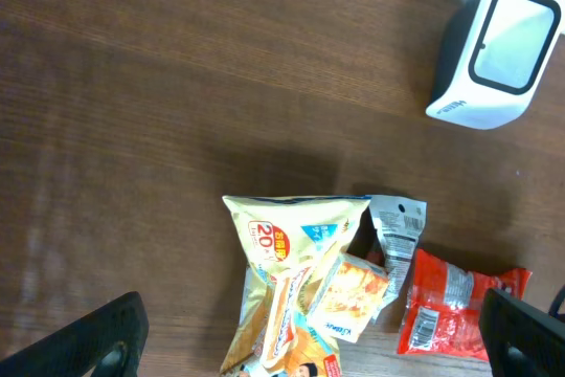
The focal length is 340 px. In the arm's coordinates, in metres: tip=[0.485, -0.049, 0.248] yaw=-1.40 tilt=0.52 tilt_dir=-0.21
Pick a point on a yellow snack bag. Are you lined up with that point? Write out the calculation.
Yellow snack bag: at (297, 229)
Where the gripper would land: (267, 236)
Gap right in the picture ~ 0.025 m
Gap up in the picture ~ 0.004 m
Picture right, in the arm's axes = (cos(yaw), sin(yaw)) = (cos(-1.40), sin(-1.40)) = (0.170, -0.985)
Picture up, in the arm's axes = (-sin(yaw), cos(yaw)) = (0.985, 0.170)
Move = gap right * picture right + gap up * picture up = 0.025 * (0.170, -0.985) + 0.004 * (0.985, 0.170) = (0.008, -0.024) m
Goal = tip + move = (0.485, -0.049) + (0.008, -0.024) = (0.493, -0.073) m
Distance to move = sqrt(0.008**2 + (-0.024)**2) = 0.025 m
Lined up (within 0.02 m)? 0.025 >= 0.02, so no
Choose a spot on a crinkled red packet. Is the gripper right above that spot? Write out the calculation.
Crinkled red packet: at (446, 296)
Where the gripper would land: (267, 236)
Gap right in the picture ~ 0.185 m
Gap up in the picture ~ -0.068 m
Picture right, in the arm's axes = (cos(yaw), sin(yaw)) = (cos(-1.40), sin(-1.40)) = (0.170, -0.985)
Picture up, in the arm's axes = (-sin(yaw), cos(yaw)) = (0.985, 0.170)
Move = gap right * picture right + gap up * picture up = 0.185 * (0.170, -0.985) + (-0.068) * (0.985, 0.170) = (-0.036, -0.194) m
Goal = tip + move = (0.485, -0.049) + (-0.036, -0.194) = (0.449, -0.243) m
Distance to move = sqrt((-0.036)**2 + (-0.194)**2) = 0.197 m
Lined up (within 0.02 m)? 0.197 >= 0.02, so no
